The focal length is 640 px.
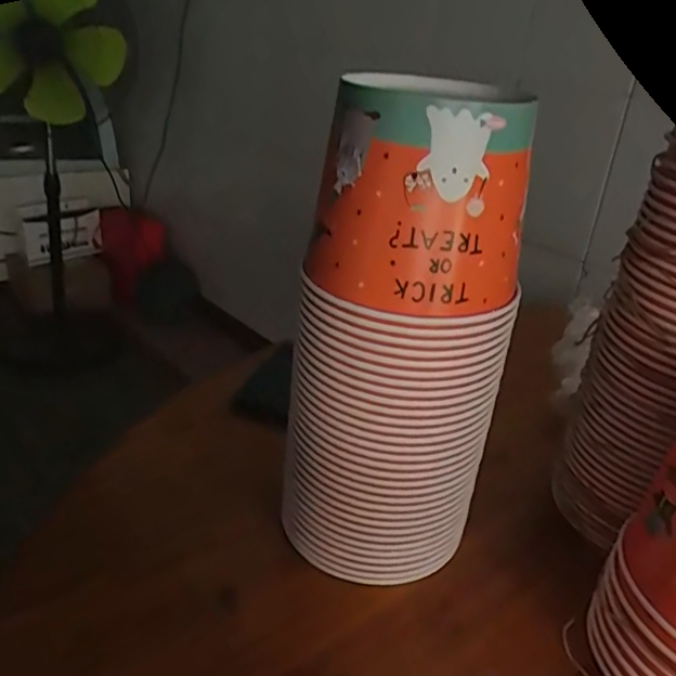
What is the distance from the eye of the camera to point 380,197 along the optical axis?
1.269ft

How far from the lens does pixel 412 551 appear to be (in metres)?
0.536

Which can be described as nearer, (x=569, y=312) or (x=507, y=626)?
(x=507, y=626)

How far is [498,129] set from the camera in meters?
0.376

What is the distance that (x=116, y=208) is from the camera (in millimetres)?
2498

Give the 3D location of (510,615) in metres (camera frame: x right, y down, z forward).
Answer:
(0.136, 0.218, 0.506)

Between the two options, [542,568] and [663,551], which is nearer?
[663,551]

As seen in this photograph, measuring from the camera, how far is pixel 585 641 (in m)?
0.492

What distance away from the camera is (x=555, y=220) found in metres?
0.970

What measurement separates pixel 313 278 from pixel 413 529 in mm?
233

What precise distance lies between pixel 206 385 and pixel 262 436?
9.3 centimetres

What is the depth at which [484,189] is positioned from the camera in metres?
0.386

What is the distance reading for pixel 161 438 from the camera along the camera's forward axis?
2.446 feet

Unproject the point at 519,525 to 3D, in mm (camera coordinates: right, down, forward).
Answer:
(174, 180, 615)

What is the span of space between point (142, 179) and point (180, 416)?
1691mm

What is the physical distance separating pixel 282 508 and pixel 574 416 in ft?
1.000

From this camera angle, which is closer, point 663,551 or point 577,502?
point 663,551

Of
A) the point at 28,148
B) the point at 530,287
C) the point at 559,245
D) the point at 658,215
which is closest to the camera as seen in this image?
the point at 658,215

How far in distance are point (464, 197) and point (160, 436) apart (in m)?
0.495

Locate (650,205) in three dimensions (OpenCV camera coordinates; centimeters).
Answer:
(24.7, -10.5, 50.9)

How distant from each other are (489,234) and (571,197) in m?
0.653

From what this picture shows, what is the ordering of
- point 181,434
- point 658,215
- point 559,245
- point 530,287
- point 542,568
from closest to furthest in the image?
point 658,215 → point 542,568 → point 181,434 → point 530,287 → point 559,245

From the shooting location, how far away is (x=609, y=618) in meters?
0.466
